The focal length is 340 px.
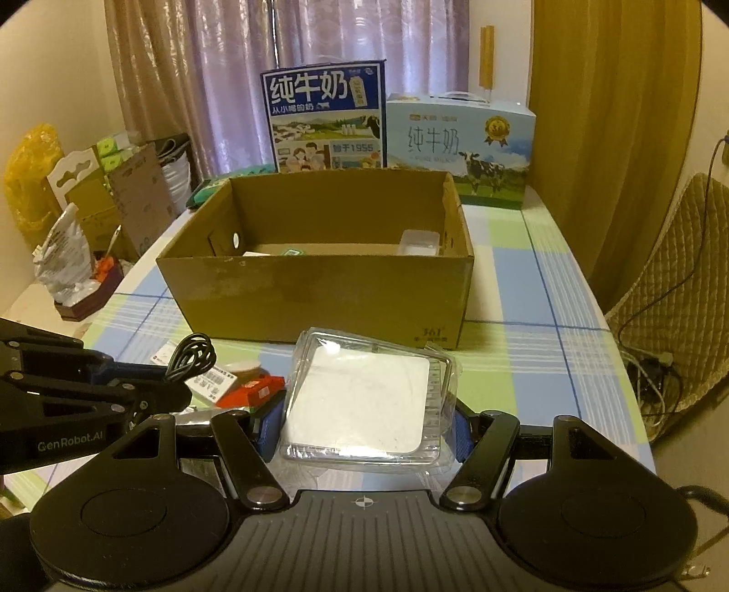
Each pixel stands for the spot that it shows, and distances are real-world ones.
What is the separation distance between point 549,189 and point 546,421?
0.627m

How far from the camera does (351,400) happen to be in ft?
0.397

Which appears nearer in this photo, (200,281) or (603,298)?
(200,281)

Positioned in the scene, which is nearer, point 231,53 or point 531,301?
point 531,301

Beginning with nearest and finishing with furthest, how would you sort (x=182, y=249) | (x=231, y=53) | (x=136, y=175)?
(x=182, y=249) → (x=136, y=175) → (x=231, y=53)

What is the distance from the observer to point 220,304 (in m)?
0.362

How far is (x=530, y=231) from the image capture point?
0.558m

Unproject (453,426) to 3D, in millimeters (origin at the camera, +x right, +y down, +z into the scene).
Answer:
(31, 39, 110)

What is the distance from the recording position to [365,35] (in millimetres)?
1089

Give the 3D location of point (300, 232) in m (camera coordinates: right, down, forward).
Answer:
(-0.101, -0.132, 0.529)

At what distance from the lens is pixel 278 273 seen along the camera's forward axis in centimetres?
32.1

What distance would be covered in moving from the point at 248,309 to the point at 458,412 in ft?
0.987

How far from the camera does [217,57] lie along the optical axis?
1.146 meters

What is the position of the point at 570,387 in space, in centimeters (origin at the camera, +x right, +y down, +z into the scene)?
(23.3, 8.2, 33.0)

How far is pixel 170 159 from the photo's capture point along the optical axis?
126.8 cm

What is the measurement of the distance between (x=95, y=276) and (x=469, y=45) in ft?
5.557

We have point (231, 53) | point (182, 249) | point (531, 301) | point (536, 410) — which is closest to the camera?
point (536, 410)

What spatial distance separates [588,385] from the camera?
0.327 m

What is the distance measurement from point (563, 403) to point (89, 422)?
1.294 ft

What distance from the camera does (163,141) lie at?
132.9cm

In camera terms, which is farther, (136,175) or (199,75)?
(199,75)

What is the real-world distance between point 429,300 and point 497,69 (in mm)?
866

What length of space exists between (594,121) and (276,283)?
30.19 inches
